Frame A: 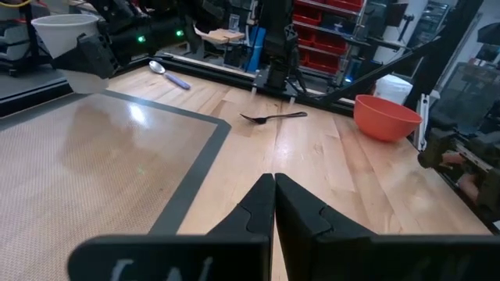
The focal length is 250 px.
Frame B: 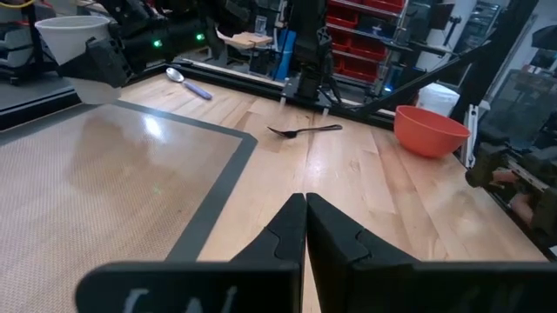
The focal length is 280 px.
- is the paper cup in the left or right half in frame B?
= left
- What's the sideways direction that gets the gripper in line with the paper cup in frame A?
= left
